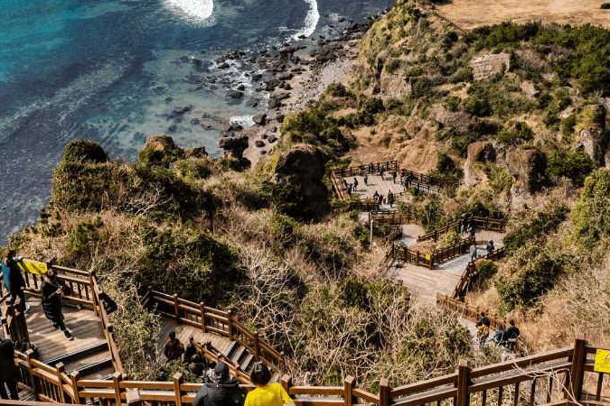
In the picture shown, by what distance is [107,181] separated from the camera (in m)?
24.6

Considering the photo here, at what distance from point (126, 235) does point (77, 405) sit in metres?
14.6

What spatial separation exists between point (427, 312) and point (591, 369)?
1083 cm

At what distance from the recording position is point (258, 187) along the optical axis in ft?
116

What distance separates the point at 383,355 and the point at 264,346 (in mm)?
3518

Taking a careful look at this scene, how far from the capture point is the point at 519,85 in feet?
180

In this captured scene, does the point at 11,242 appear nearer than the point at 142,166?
Yes

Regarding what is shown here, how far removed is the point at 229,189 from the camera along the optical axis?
32.5 metres

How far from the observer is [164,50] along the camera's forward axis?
71.5 metres

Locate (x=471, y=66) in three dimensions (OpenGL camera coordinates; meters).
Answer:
(16.64, 13.70, -60.13)

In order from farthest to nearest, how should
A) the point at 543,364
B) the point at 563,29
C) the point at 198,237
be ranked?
the point at 563,29 > the point at 198,237 > the point at 543,364

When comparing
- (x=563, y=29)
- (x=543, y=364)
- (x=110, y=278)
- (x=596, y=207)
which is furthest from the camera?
(x=563, y=29)

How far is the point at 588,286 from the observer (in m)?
21.7

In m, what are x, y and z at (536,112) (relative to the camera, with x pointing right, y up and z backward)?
(19.66, 7.71, -51.12)

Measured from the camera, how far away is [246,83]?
217 ft

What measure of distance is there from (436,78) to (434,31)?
7231 mm

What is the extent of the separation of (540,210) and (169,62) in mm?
48868

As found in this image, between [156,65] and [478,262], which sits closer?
[478,262]

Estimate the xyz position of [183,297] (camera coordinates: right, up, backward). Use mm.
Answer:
(-3963, -3067, -19077)

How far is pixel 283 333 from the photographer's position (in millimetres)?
18582

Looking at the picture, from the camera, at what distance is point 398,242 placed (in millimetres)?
34901

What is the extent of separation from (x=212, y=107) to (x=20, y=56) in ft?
84.7

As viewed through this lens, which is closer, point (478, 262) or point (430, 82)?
point (478, 262)
